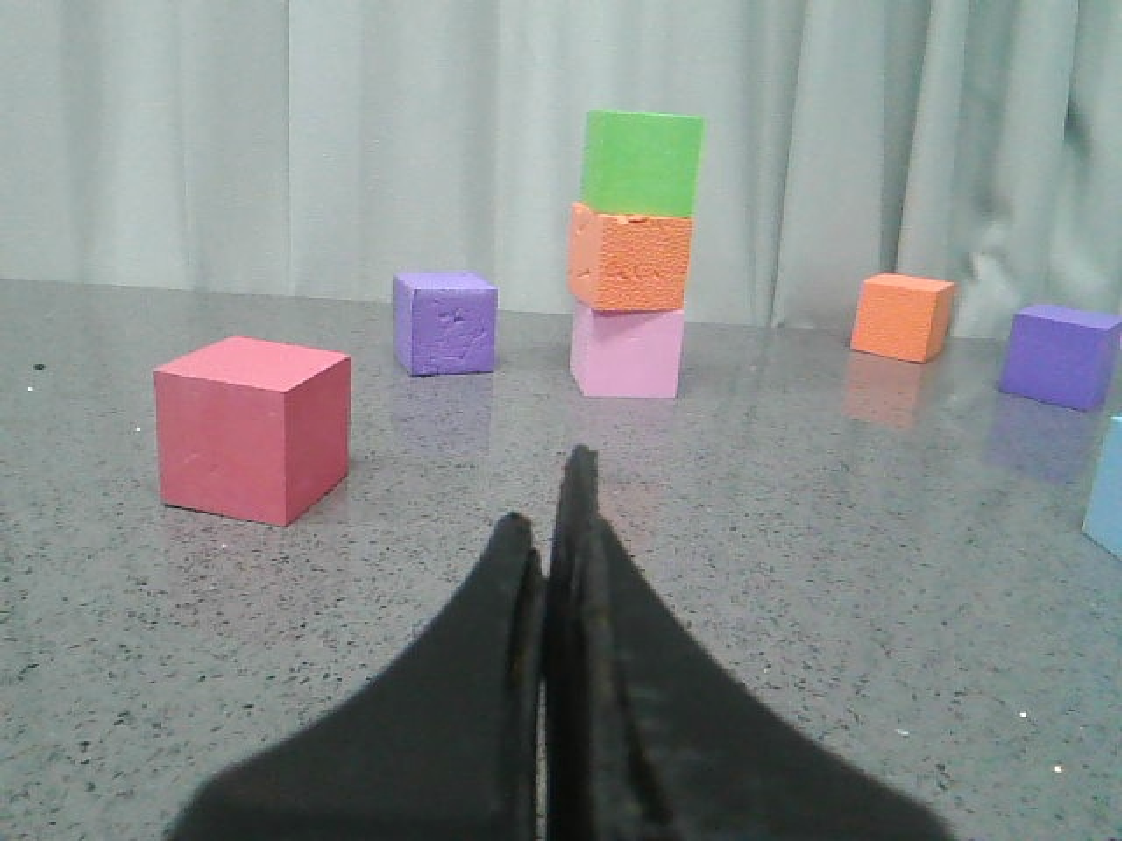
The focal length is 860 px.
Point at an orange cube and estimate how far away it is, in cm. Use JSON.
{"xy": [630, 258], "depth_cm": 52.8}
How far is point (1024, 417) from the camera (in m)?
0.580
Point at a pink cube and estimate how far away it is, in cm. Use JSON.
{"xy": [626, 351], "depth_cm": 55.3}
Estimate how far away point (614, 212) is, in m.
0.526
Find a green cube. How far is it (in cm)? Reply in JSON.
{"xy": [644, 162], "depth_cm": 51.8}
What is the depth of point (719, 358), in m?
0.677
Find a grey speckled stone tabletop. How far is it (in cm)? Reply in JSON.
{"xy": [842, 561], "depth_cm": 36.6}
